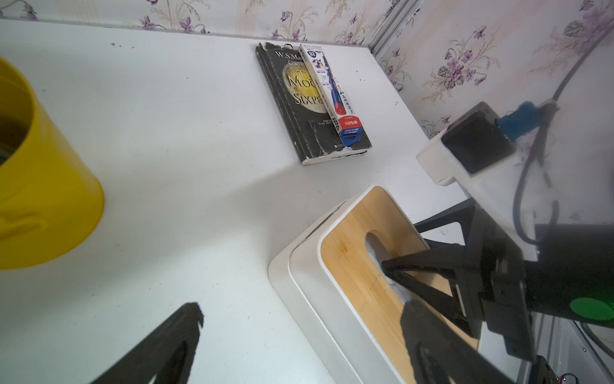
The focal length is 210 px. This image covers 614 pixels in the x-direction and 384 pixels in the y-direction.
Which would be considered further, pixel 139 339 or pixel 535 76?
pixel 535 76

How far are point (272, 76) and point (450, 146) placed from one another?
29.6cm

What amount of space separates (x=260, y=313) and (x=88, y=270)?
154mm

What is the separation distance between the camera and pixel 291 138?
0.339m

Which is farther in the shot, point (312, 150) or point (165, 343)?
point (312, 150)

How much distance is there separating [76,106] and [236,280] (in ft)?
0.784

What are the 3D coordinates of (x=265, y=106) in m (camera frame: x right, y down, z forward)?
(-0.059, -0.124, 0.345)

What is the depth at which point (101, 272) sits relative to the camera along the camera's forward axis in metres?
0.184

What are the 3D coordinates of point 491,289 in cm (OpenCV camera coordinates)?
(12.3, 6.1, 14.1)

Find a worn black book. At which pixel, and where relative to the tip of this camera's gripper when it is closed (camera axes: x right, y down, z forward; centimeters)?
(298, 109), offset (-0.7, -17.1, 25.4)

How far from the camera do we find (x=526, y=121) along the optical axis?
0.393 feet

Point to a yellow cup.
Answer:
(43, 200)

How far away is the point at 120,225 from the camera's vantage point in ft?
0.665

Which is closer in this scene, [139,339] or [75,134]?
[139,339]

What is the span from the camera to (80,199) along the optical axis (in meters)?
0.160

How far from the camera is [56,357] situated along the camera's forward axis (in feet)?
0.512

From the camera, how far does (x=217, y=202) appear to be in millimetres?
251

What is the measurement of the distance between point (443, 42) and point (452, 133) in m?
0.584

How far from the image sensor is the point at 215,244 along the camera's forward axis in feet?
0.762
